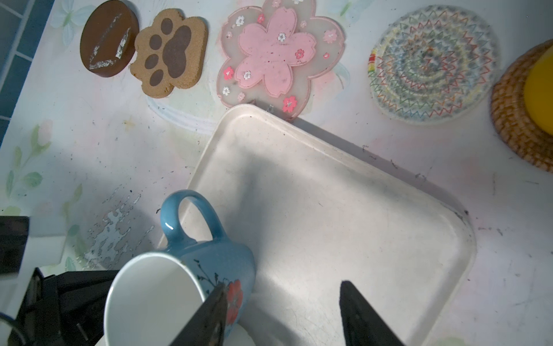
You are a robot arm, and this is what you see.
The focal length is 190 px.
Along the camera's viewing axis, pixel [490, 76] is 170 mm out.
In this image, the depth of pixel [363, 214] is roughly 191 mm.
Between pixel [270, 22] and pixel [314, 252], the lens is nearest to pixel [314, 252].
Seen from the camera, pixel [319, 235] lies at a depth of 200 mm.
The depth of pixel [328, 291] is 194 mm.
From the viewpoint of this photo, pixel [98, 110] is 307 mm away.
